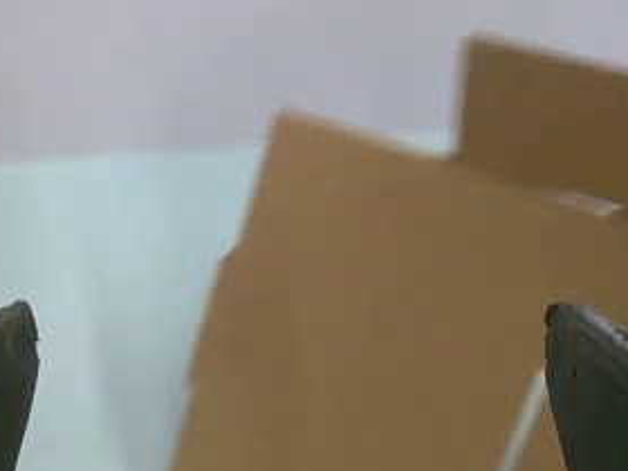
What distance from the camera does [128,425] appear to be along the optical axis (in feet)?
1.387

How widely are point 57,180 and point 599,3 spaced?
39.0 cm

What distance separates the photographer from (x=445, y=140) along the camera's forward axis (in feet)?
2.099

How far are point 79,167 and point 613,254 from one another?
1.230 feet

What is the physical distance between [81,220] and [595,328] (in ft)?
1.454

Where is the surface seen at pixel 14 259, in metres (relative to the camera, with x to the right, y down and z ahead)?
(-0.173, 0.014, 0.503)

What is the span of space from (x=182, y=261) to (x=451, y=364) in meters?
0.225

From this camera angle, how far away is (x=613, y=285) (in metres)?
0.308

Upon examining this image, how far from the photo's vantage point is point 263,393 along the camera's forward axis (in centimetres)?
36.1

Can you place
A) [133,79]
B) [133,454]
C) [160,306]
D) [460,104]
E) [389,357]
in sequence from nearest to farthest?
1. [460,104]
2. [389,357]
3. [133,454]
4. [160,306]
5. [133,79]

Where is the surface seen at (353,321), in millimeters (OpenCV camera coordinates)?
(15, 34, 343)

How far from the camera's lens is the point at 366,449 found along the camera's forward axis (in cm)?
35.4

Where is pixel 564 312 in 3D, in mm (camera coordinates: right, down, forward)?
(40, 13, 143)

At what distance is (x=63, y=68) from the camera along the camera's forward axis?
535mm

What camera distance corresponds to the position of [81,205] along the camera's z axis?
1.784 feet

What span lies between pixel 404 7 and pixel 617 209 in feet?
1.009

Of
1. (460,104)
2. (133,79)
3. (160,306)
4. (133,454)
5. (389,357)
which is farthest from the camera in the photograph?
(133,79)

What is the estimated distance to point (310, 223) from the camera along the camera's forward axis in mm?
339

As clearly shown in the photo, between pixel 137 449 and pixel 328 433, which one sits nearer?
pixel 328 433

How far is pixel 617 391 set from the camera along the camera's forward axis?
0.117 meters

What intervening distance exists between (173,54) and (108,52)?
0.132ft

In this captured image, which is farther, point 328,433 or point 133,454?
point 133,454

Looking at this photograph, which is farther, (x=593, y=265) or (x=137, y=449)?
(x=137, y=449)
